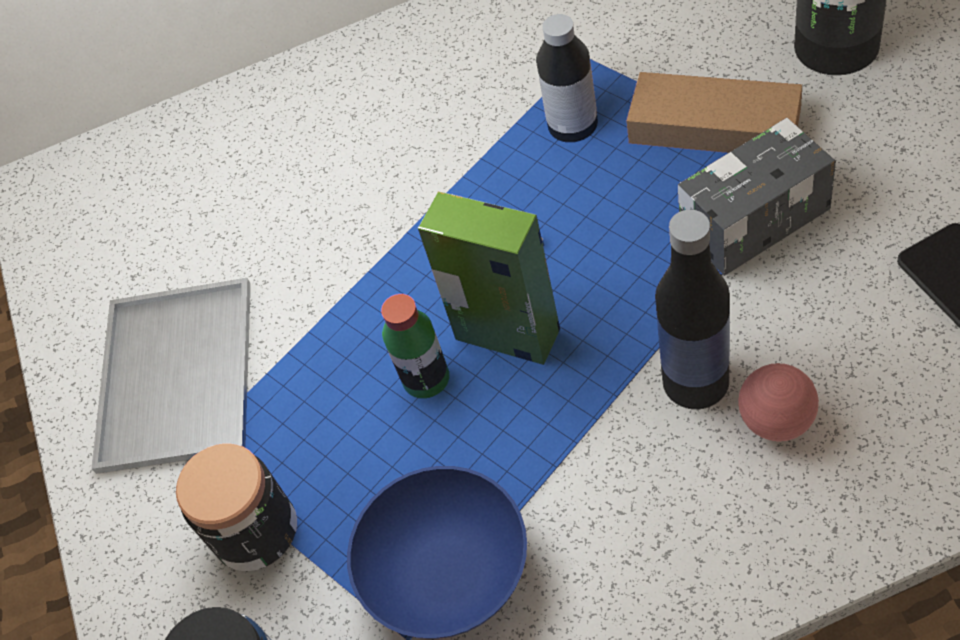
> How far does the camera sit from the bottle @ x=566, y=81? Roughly is fine.
1220 millimeters from the camera.
> How far does the camera sit from the ball @ x=778, y=402? Roughly is fine.
1023 millimeters from the camera.
> How far does the camera sit from the point at x=867, y=169? Roughly is fine.
1216 millimeters from the camera.
> How far does the camera sit from the point at x=102, y=21? Roughly is fine.
1326 millimeters from the camera.
> How far does the camera sit from the jar @ x=236, y=507? Roughly is fine.
1007 millimeters from the camera.
